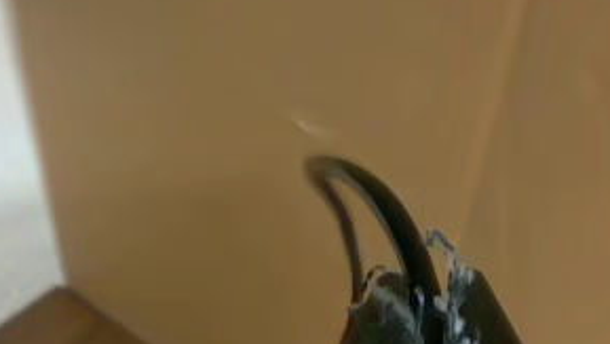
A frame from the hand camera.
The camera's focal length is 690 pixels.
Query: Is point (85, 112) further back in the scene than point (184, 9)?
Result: yes
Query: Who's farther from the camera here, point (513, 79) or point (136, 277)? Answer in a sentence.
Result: Point (136, 277) is farther.
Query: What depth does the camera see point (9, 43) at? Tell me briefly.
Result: Maybe 59 cm.
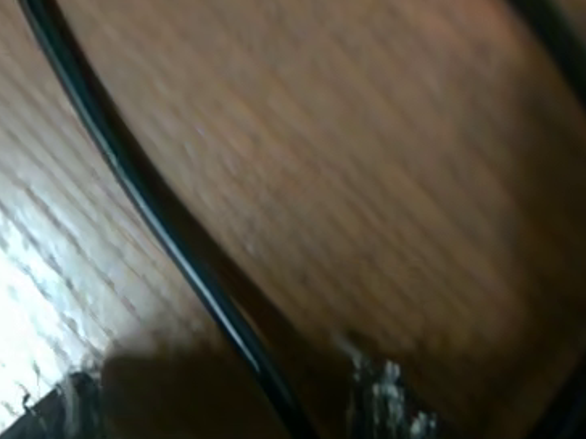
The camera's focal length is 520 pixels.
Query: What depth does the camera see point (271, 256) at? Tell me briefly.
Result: Maybe 10 cm.
